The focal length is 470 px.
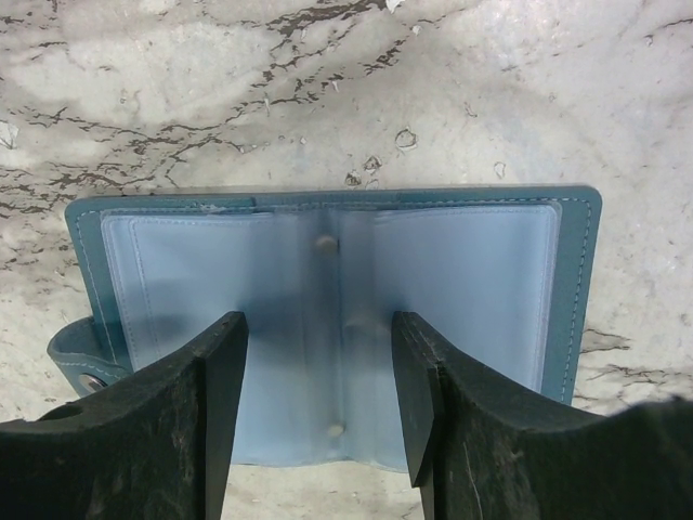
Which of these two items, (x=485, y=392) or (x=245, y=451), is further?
(x=245, y=451)

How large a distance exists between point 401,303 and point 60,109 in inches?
4.63

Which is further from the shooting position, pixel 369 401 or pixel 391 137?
pixel 369 401

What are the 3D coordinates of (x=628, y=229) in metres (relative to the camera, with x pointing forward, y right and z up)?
(0.140, 0.084, 0.009)

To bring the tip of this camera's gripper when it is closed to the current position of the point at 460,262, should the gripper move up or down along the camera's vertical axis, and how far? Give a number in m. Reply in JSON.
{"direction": "up", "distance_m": 0.018}

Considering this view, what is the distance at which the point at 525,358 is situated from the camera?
0.158 meters

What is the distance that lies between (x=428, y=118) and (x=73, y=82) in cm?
10.1

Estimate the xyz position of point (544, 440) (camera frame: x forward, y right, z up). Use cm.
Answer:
(4.6, 1.9, -1.8)

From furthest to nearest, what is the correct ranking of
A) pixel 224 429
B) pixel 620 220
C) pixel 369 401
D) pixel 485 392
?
pixel 369 401 → pixel 620 220 → pixel 224 429 → pixel 485 392

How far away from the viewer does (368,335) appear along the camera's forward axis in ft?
0.515

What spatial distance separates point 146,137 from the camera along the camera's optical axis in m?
0.137

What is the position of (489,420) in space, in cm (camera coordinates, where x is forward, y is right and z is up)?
(6.5, 2.0, -2.2)

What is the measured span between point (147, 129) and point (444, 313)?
0.350 ft

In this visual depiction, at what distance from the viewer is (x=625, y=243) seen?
14.2cm

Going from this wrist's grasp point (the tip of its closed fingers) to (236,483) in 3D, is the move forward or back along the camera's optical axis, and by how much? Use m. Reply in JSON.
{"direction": "forward", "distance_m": 0.040}

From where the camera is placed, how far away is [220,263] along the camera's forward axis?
148mm

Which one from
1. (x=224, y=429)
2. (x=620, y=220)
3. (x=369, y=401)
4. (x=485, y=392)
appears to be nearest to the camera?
(x=485, y=392)

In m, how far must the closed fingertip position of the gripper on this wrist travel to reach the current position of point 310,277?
0.014

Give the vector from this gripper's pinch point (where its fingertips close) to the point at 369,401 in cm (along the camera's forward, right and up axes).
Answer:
(1.9, 1.7, -3.1)

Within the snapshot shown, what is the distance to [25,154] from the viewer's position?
14.1 cm

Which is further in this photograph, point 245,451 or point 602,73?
point 245,451

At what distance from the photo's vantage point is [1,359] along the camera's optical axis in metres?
0.171

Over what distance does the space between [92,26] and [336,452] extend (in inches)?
6.32

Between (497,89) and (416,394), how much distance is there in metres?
0.084

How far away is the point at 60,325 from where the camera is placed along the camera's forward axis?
164 millimetres

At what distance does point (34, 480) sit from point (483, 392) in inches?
2.65

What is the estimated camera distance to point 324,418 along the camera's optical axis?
172 mm
